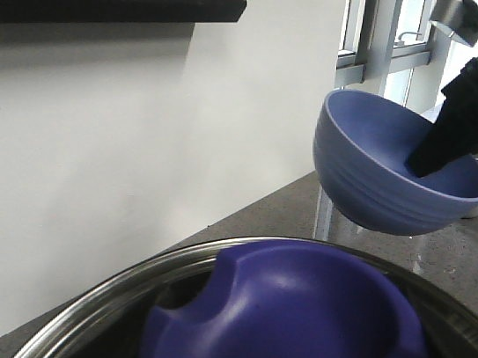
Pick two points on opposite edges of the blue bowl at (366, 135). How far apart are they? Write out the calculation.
True span ≈ 12.7 cm
Edge pixels: (315, 133), (469, 210)
Apparent span = √((469 − 315)² + (210 − 133)²) = 172 px
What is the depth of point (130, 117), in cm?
47.0
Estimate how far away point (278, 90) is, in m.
0.69
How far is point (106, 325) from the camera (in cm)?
8.7
